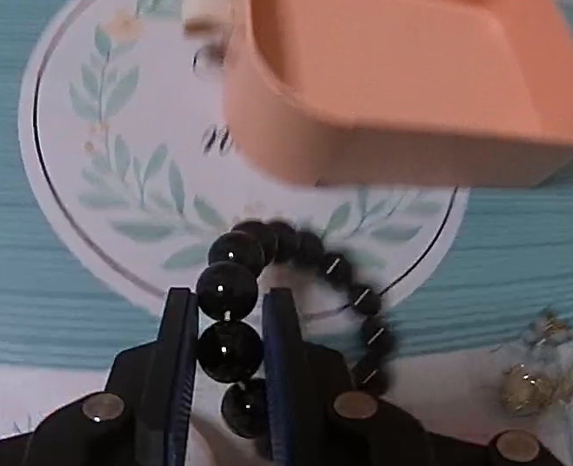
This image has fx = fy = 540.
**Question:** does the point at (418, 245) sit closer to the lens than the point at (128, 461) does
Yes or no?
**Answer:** No.

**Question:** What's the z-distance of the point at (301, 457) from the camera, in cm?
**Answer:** About 7.3cm.

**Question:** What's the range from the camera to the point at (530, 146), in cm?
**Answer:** About 21.7cm.

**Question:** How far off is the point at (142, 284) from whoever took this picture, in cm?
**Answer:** About 19.4cm.

